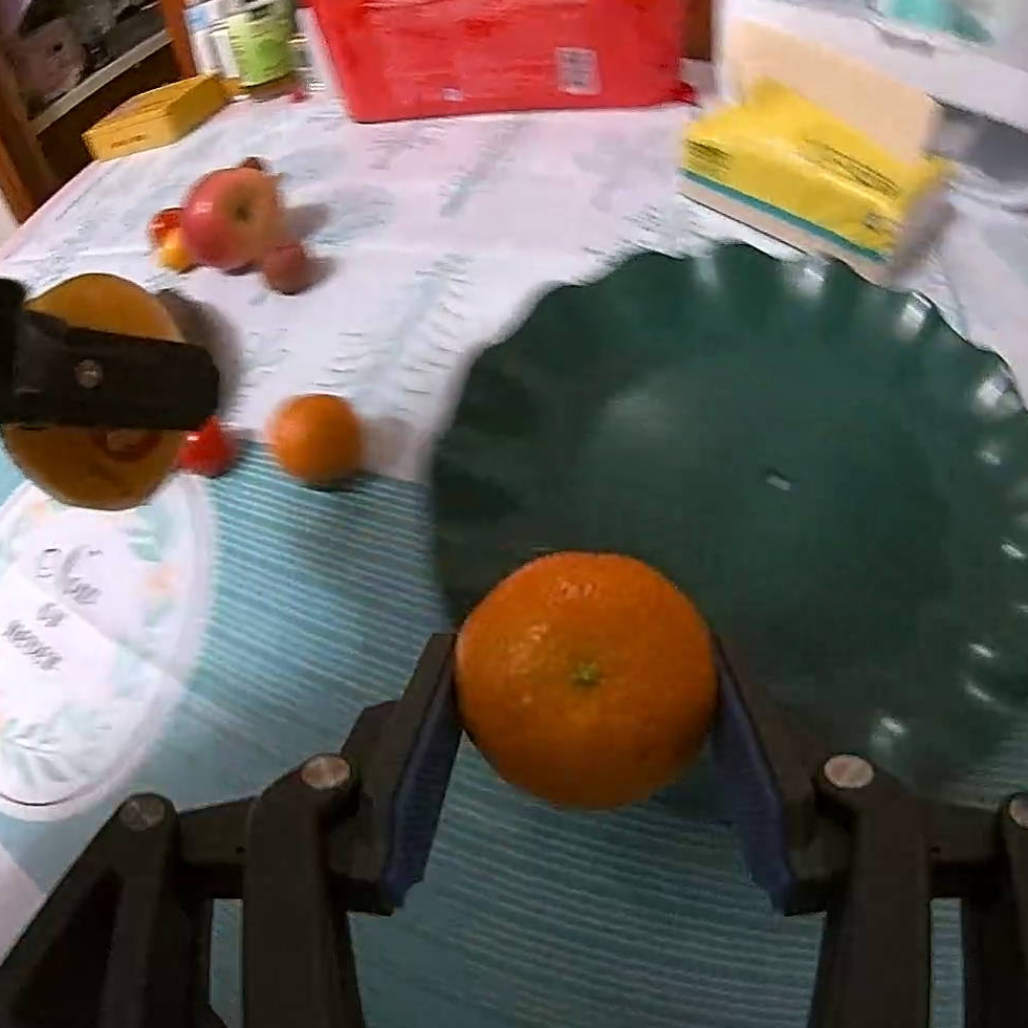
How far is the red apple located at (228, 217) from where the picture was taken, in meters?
approximately 0.318 meters
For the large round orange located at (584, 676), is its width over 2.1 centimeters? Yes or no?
yes
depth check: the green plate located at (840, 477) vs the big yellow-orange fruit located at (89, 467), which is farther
the green plate
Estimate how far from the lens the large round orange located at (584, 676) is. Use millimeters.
approximately 93 millimeters
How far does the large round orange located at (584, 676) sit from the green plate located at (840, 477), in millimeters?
approximately 170 millimeters
